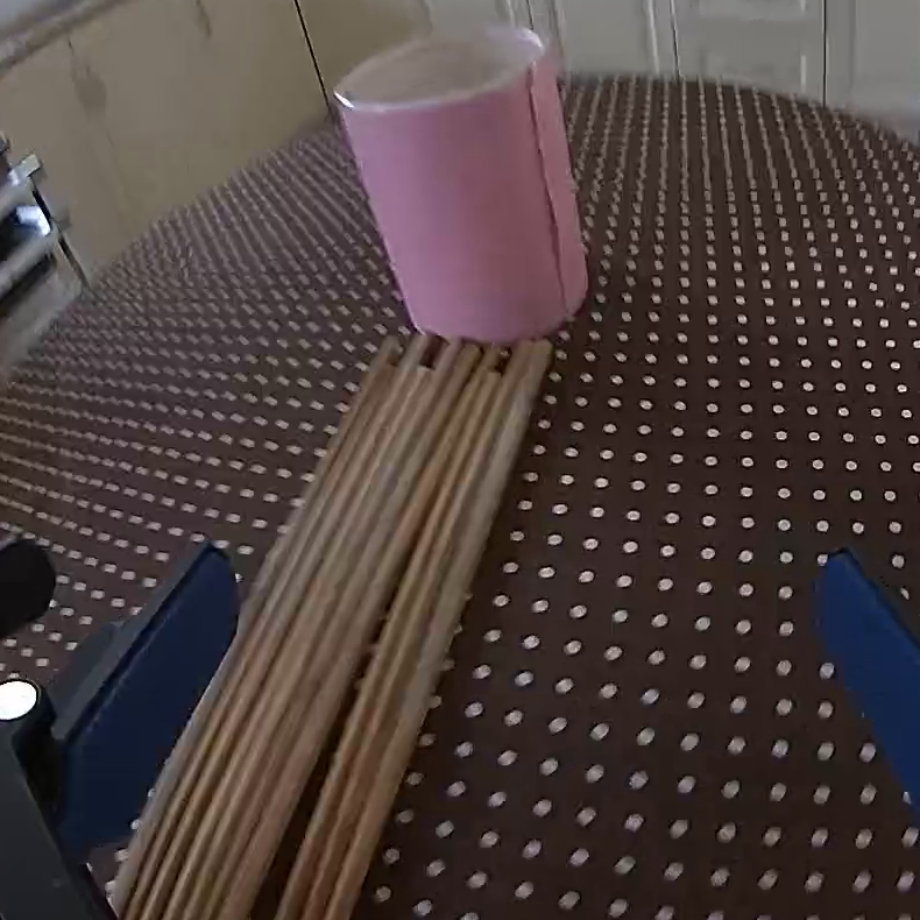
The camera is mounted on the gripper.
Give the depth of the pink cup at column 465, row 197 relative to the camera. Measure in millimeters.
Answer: 246 millimeters
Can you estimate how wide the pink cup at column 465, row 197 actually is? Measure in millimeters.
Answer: 76 millimeters
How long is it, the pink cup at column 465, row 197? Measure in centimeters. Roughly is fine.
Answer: 13 centimeters
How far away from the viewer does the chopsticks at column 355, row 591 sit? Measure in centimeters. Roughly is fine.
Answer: 21 centimeters
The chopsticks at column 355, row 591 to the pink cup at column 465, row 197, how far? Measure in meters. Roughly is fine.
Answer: 0.14 meters
